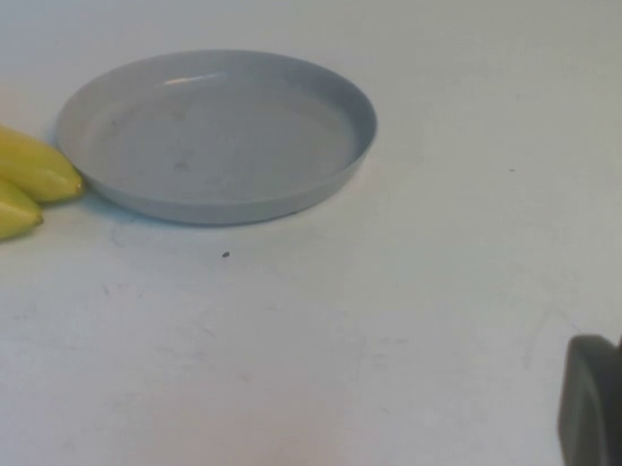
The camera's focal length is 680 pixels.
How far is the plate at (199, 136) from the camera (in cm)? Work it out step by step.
Physical size ≈ 19.6 cm
Edge pixels: (57, 137), (373, 137)
Size in pixels = 373 - 57 = 316 px
Distance from the camera = focal length · physical size / size in pixels = 680 · 19.6 / 316 = 42.2 cm
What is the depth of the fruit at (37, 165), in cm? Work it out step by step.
Physical size ≈ 3.0 cm
Edge pixels: (22, 189), (49, 146)
Size in pixels = √((49 - 22)² + (189 - 146)²) = 51 px
Distance from the camera = focal length · physical size / size in pixels = 680 · 3.0 / 51 = 40.0 cm
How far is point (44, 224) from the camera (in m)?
0.381
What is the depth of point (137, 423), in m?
0.287
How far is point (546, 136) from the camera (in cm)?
48.9
